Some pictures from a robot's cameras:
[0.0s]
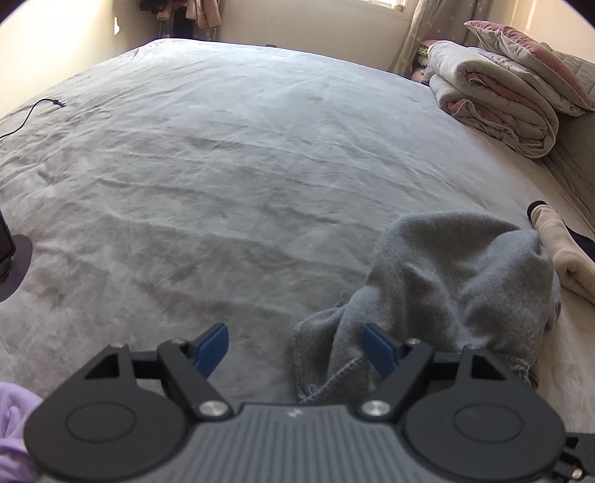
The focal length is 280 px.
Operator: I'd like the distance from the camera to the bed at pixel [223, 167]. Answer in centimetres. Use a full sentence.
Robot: The distance from the camera to the bed at pixel [223, 167] comes out to 31.1 cm.
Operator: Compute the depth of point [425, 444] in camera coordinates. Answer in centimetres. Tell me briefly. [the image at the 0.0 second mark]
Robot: The distance between the lens and point [425, 444] is 4.4 cm.
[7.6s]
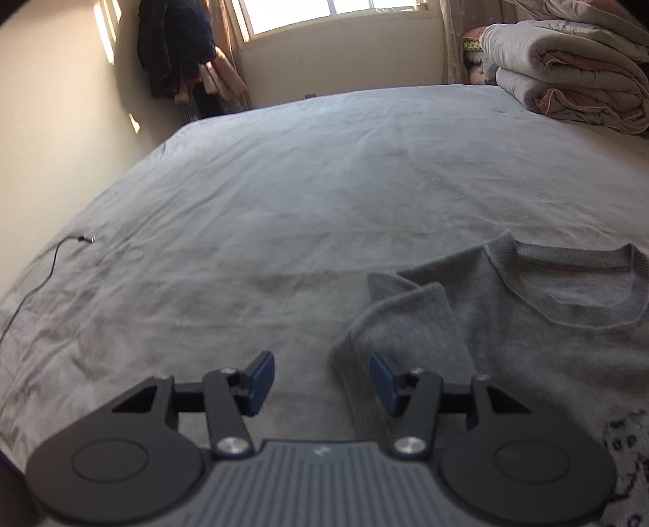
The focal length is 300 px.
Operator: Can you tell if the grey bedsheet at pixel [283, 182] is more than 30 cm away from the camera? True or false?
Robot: true
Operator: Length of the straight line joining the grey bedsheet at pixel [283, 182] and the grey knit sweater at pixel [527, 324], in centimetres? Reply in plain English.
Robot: Straight-line distance, the grey bedsheet at pixel [283, 182] to the grey knit sweater at pixel [527, 324]: 39.7 cm.
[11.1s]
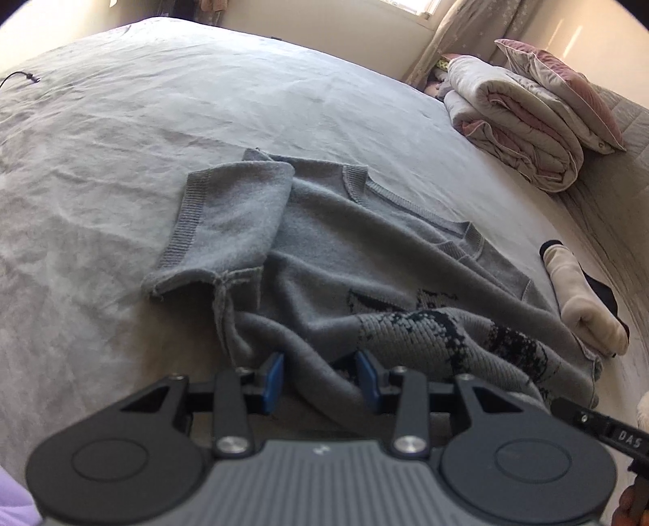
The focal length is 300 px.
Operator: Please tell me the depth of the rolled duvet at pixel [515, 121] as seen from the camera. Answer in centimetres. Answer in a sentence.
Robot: The depth of the rolled duvet at pixel [515, 121] is 71.7 cm.
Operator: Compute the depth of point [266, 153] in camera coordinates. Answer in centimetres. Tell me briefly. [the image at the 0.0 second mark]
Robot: The camera is separated from point [266, 153] by 34.5 cm.
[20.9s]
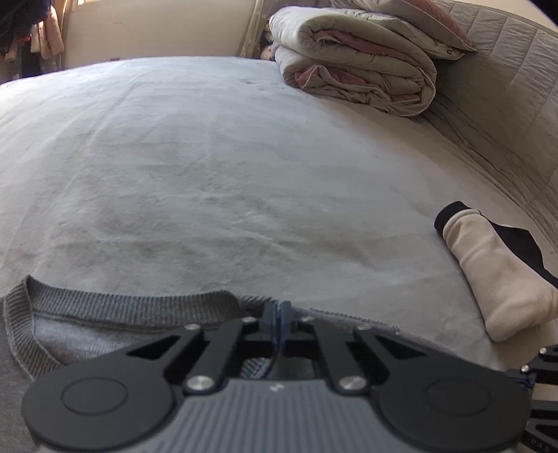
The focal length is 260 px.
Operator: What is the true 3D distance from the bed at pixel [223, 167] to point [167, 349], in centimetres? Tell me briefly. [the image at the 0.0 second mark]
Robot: The bed at pixel [223, 167] and point [167, 349] are 26.7 cm apart.
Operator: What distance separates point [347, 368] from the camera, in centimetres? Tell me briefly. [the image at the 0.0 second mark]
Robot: The z-distance from the camera to point [347, 368] is 15.0 cm.
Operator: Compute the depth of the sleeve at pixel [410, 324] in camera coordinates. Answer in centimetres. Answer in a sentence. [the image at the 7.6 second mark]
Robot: The range from the camera to the sleeve at pixel [410, 324] is 18.3 cm.
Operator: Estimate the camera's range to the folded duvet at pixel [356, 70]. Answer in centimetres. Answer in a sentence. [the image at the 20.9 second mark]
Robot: The z-distance from the camera to the folded duvet at pixel [356, 70] is 61.8 cm.
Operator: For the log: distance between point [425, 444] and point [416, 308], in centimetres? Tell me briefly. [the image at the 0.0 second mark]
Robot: From point [425, 444] to point [416, 308] it is 14.3 cm.
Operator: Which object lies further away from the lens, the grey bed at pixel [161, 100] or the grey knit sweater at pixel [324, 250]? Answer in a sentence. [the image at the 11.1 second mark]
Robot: Of the two, the grey bed at pixel [161, 100] and the grey knit sweater at pixel [324, 250], the farther is the grey bed.
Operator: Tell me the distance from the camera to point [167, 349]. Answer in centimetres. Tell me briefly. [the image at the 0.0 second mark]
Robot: The camera sees point [167, 349] at a depth of 8.8 cm.
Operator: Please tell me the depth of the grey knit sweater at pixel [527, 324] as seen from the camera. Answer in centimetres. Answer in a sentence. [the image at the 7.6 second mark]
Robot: From the lens, the grey knit sweater at pixel [527, 324] is about 18.3 cm away.
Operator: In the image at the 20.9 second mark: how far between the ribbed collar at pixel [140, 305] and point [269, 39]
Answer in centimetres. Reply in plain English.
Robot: Straight-line distance, the ribbed collar at pixel [140, 305] to point [269, 39]: 198.3 cm.
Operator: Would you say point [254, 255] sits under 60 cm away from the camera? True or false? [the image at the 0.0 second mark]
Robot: true
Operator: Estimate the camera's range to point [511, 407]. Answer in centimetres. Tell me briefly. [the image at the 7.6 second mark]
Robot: In camera coordinates, point [511, 407] has a depth of 7.2 cm.
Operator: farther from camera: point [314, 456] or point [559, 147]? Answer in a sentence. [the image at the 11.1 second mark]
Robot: Of the two, point [314, 456] and point [559, 147], the farther is point [559, 147].
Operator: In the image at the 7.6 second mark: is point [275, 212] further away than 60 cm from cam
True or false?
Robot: false
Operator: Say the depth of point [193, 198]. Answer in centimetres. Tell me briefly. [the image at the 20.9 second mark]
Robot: The image puts point [193, 198] at a depth of 23.8 cm.
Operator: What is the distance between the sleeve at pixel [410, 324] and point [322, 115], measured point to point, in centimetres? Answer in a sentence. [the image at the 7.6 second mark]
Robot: Between the sleeve at pixel [410, 324] and point [322, 115], the distance is 82.0 cm.
